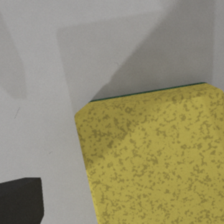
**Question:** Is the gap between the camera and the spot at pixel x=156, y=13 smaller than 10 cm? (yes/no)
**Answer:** no

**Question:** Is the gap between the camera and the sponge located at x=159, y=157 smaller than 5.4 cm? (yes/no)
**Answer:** no

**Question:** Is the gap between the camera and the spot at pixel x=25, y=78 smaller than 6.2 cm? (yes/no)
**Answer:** no

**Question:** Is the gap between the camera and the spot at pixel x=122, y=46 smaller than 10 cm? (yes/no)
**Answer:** no

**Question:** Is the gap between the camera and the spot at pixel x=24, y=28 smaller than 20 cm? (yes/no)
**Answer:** yes

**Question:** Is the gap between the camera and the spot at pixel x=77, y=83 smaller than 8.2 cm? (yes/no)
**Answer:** no

